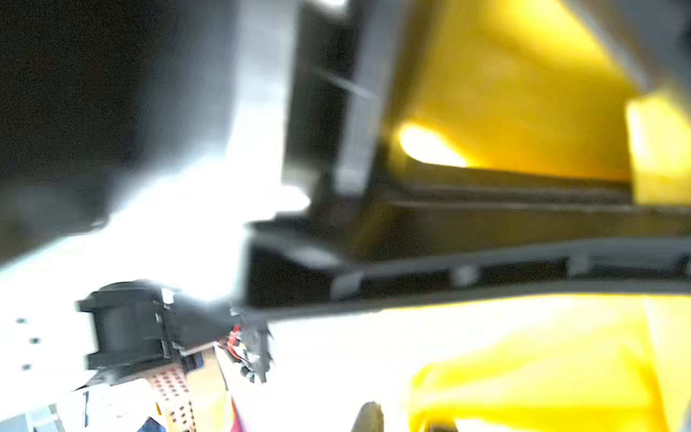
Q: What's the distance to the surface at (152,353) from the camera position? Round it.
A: About 37 cm
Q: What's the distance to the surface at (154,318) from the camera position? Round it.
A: About 39 cm
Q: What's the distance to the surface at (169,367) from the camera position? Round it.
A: About 39 cm
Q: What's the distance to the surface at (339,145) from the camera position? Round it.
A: About 4 cm
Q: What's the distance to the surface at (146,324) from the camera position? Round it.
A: About 38 cm
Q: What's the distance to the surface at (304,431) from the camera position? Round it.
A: About 31 cm
